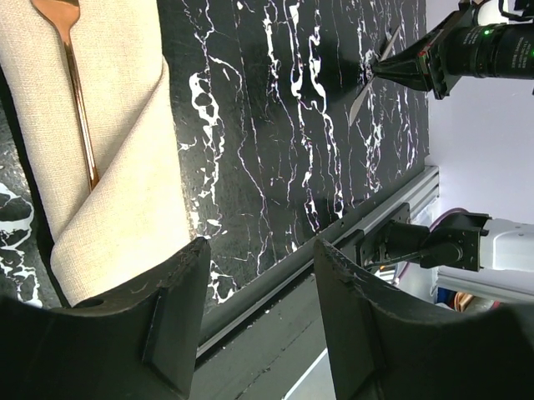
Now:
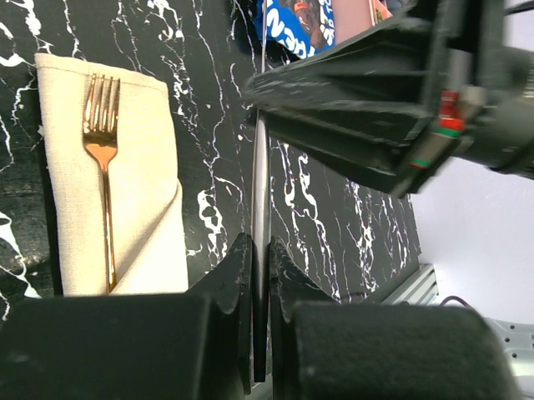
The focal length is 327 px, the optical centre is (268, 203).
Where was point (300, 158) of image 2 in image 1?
[311, 38]
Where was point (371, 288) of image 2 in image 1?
[374, 189]
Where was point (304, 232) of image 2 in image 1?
[310, 128]
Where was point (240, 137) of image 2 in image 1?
[240, 6]
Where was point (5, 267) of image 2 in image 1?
out of view
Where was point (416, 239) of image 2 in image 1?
[426, 140]
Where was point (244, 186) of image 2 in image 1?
[244, 69]
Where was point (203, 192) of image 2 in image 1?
[195, 76]
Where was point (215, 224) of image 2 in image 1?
[211, 115]
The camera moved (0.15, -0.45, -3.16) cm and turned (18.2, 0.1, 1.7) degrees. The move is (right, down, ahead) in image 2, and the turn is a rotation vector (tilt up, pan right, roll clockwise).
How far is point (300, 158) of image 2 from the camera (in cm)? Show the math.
Match in image 1: (311, 38)
Lens distortion: small
Without the rotation = (311, 38) rotated by (-18.2, -0.1, -1.7) degrees = (303, 153)
Disparity in y = 153 - 158 = -5 px, too small to triangulate
Estimated depth ≈ 44.2 cm
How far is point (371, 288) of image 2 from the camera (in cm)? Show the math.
Match in image 1: (374, 189)
Lens distortion: small
Without the rotation = (374, 189) rotated by (-18.2, -0.1, -1.7) degrees = (378, 292)
Disparity in x = 378 - 371 = 7 px, too small to triangulate
Estimated depth ≈ 53.9 cm
